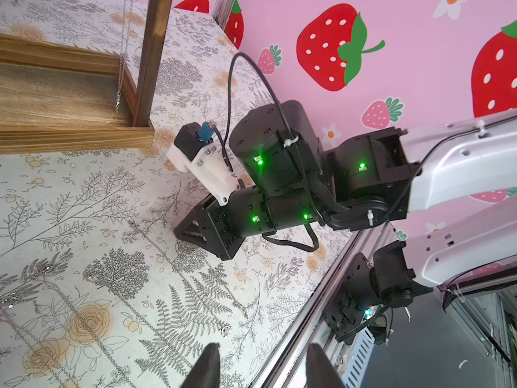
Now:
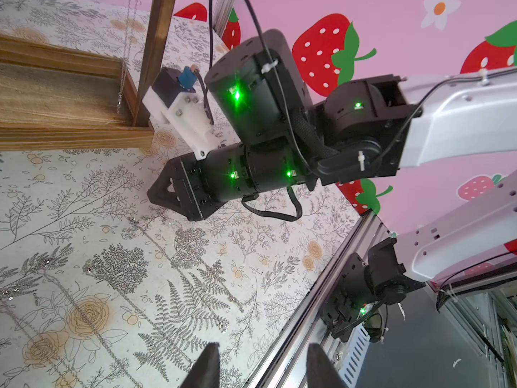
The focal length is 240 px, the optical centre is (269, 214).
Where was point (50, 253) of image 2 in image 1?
[49, 259]
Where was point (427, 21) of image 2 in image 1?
[439, 11]
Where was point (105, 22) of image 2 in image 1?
[104, 17]
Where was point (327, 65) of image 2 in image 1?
[333, 58]
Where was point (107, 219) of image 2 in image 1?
[107, 222]
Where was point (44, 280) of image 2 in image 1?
[43, 287]
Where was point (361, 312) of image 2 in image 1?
[366, 314]
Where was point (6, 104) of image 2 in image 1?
[4, 106]
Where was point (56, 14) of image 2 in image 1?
[53, 9]
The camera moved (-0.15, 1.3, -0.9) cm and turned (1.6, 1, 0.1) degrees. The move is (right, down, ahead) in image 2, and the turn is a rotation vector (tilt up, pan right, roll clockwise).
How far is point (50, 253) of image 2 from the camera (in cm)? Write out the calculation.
Same point in image 1: (49, 259)
Lens distortion: small
With the camera's turn undone = (49, 259) rotated by (-1.6, -1, -0.1) degrees = (40, 267)
Parallax in y = 267 - 253 = 14 px
Pixels from centre = 267 - 214 = 53 px
Depth = (focal length * move down - pixels from centre * move ahead) / parallax = (240 * 1.3 - 53 * (-0.9)) / 14 = (312 - (-47.7)) / 14 = 359.7 / 14 = 25.7 cm
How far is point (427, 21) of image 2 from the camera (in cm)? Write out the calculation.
Same point in image 1: (439, 11)
Lens distortion: small, but non-square pixels can throw off triangulation
Estimated depth: about 49.2 cm
